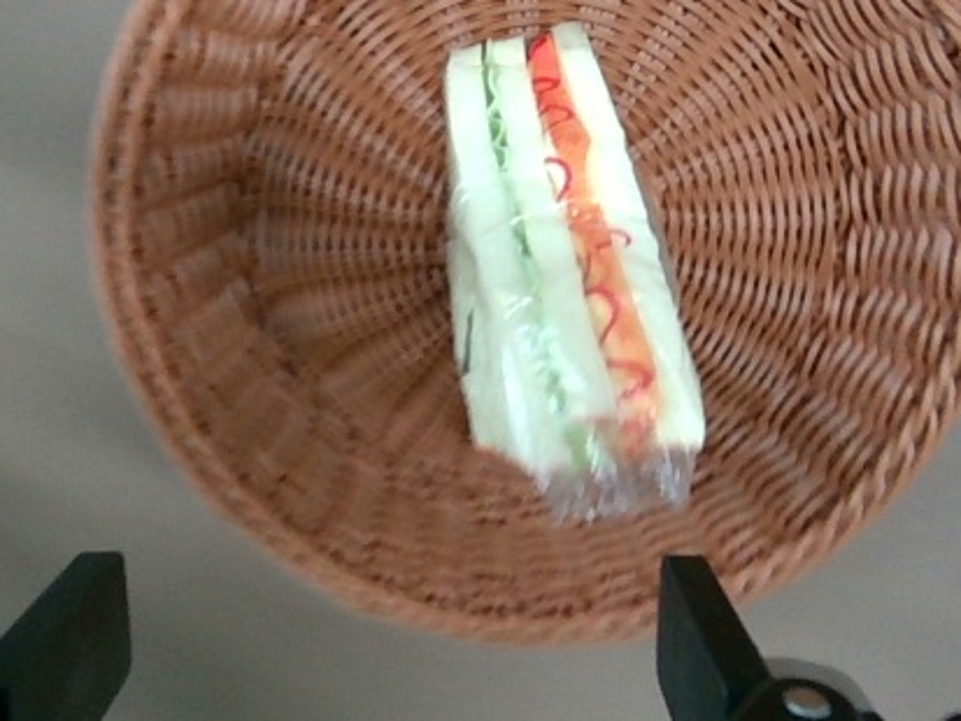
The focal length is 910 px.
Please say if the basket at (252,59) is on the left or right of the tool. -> Left.
